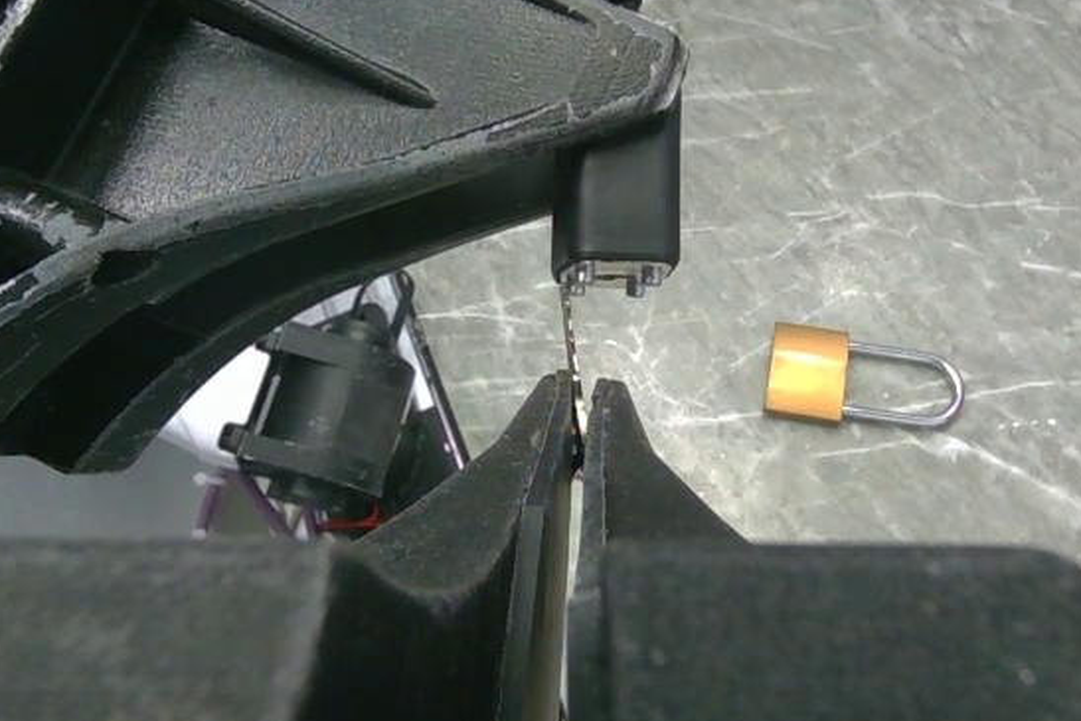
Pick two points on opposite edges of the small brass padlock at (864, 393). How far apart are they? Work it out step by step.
Real span ≈ 4.7 cm
Edge pixels: (861, 420), (871, 346)
Span in the image = √((871 − 861)² + (420 − 346)²) = 75 px
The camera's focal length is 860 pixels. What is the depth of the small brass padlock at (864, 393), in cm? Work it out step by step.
Depth = focal length × real span / span in the image = 860 × 4.7 / 75 = 53.9 cm
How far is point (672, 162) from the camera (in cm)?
12.9
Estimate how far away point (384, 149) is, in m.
0.12
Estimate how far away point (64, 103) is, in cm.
11.8
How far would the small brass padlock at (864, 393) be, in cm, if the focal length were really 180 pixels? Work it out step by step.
Depth = focal length × real span / span in the image = 180 × 4.7 / 75 = 11.3 cm
